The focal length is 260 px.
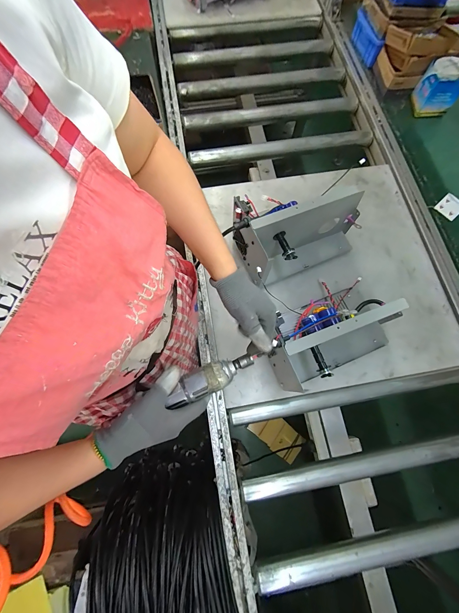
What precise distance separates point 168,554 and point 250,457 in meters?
0.661

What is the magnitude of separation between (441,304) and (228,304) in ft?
2.016

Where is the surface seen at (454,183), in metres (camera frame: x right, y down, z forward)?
(0.642, -0.351, 0.739)

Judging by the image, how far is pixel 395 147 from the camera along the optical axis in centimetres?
79.1

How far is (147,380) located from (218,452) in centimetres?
26.1

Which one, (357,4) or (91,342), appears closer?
(91,342)

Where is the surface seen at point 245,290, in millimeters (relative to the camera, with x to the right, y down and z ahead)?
(23, -22, 361)

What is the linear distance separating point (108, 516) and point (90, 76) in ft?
2.621

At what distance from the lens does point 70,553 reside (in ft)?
2.716

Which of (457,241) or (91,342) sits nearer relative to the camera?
(91,342)

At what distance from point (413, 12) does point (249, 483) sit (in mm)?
1358

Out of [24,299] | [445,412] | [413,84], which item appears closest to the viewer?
[24,299]

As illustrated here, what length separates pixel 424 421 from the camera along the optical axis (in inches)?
45.90

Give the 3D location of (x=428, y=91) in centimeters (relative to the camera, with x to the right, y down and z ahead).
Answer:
(58.7, -63.3, 76.5)

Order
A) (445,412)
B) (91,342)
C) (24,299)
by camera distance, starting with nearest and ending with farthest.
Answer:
1. (24,299)
2. (91,342)
3. (445,412)

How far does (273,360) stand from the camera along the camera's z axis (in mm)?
560

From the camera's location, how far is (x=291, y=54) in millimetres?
954

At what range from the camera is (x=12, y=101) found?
148 mm

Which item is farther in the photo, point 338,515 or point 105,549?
point 338,515

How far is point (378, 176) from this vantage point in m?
0.759

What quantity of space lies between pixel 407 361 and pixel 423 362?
3.6cm

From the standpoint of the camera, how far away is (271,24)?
37.54 inches

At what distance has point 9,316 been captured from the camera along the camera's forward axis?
175 mm
